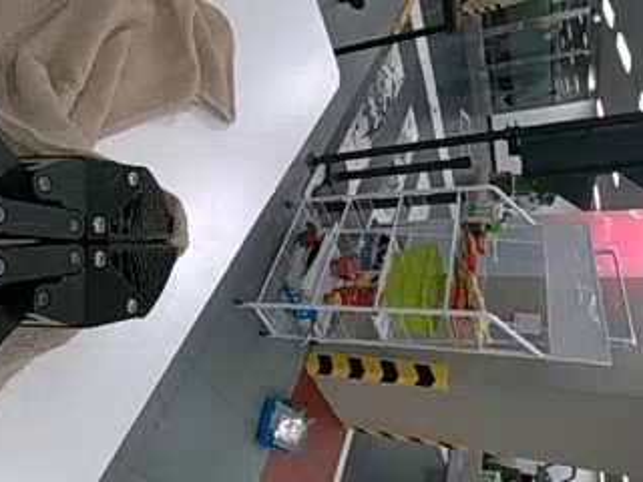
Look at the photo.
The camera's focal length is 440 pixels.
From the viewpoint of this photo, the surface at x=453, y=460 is 20.0 feet away.
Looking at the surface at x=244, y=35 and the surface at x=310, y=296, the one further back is the surface at x=310, y=296.
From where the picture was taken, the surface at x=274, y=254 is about 7.4 feet away.
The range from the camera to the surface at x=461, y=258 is 5.9 feet.
